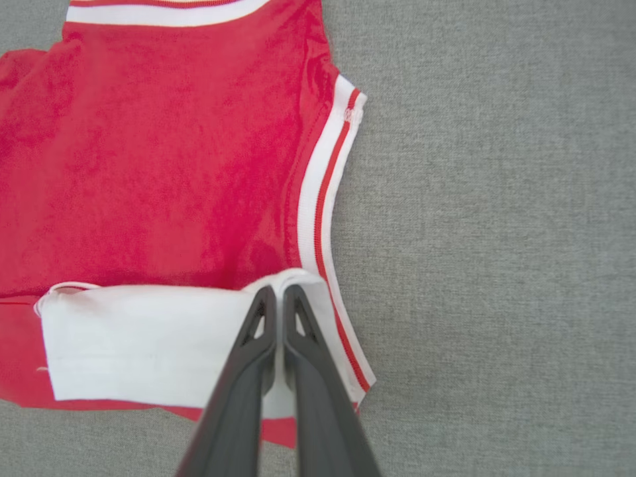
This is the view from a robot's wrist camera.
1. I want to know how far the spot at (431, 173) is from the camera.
0.165 m
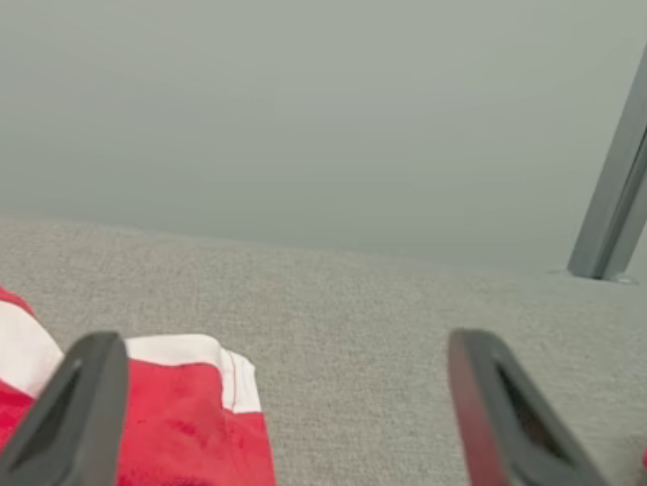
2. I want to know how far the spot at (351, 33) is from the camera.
0.683 m
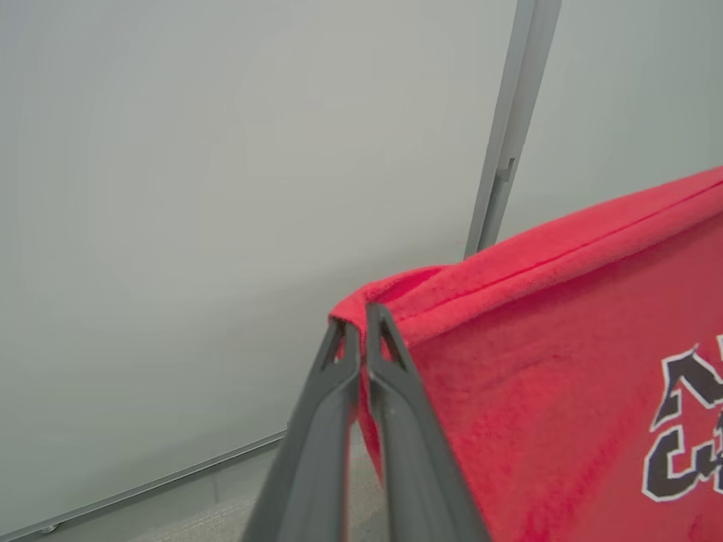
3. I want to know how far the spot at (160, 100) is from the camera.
0.284 m
